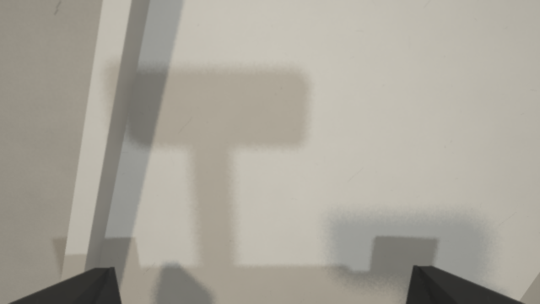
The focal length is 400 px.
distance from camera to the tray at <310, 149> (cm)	15.1
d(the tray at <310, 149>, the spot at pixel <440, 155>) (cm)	5.1
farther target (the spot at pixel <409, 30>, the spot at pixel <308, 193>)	spot at pixel <308, 193>
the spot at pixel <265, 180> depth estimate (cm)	15.5
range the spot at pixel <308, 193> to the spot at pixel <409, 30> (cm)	7.0
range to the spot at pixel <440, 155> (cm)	15.2
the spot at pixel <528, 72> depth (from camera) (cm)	14.1
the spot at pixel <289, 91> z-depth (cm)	14.2
